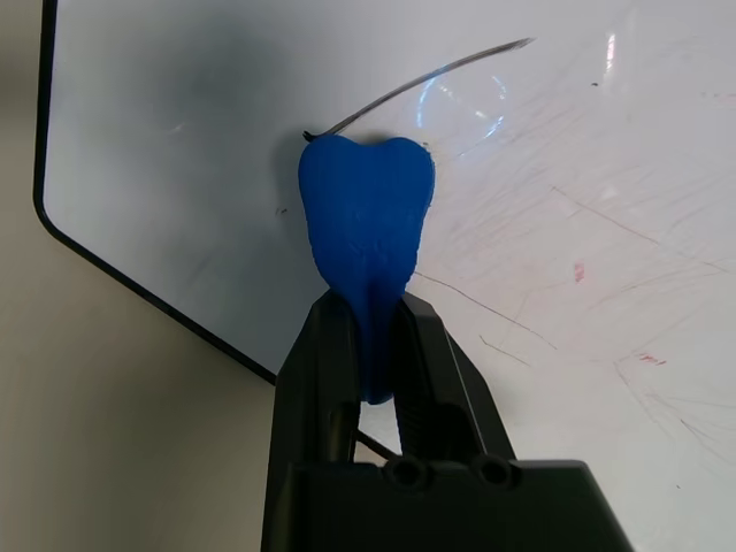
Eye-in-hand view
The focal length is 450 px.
Question: The spot at pixel <171, 36> or the spot at pixel <324, 428>: which one is farther away from the camera?
Answer: the spot at pixel <171, 36>

Question: Now determine: the small bright blue rounded eraser at <365, 231> or the spot at pixel <546, 289>, which is farther from the camera?
Answer: the spot at pixel <546, 289>

Question: Please tell me the depth of the thin dark curved stroke at <421, 81> as seen from the camera. Roughly is fine. Write numbers in words.
Answer: five inches

